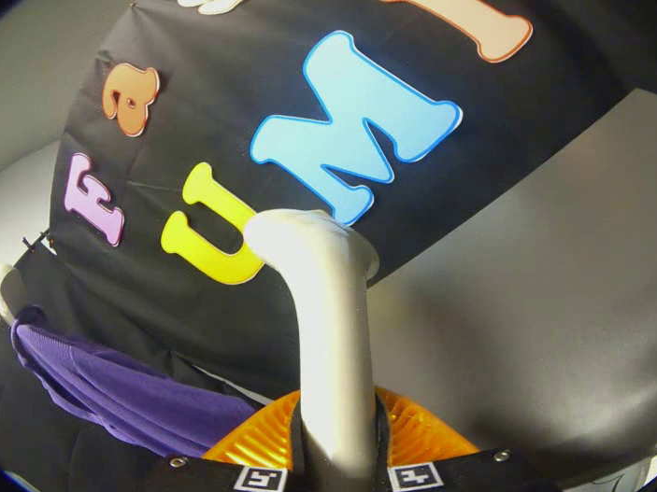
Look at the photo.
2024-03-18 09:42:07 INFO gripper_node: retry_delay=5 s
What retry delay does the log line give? The log line gives a retry delay of 5 s.
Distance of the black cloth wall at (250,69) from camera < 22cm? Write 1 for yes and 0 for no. 0
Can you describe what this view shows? A smooth white object with a curved, flared end rises up the middle of the view, between the orange parts of a gripper. Behind it is a black backdrop with colourful cut-out letters on it, and a plain grey surface is on the right. A purple knitted garment hangs at the lower left.
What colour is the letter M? Light blue
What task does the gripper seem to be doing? Possibly steaming or handling a hanging garment
